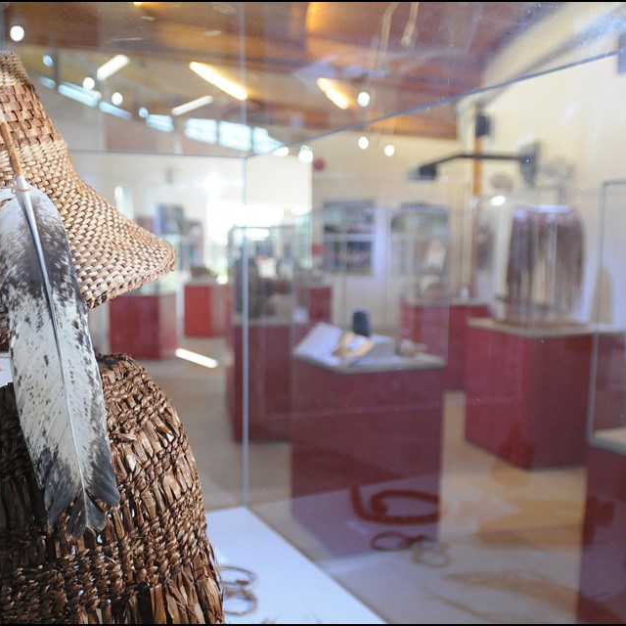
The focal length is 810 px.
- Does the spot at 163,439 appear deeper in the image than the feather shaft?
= Yes.
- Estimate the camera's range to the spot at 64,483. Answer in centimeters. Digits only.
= 59.9
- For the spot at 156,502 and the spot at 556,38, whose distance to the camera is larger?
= spot at 556,38
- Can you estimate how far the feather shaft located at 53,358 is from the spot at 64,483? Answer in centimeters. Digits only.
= 9.3
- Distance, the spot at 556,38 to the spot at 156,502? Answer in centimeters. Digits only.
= 79.2
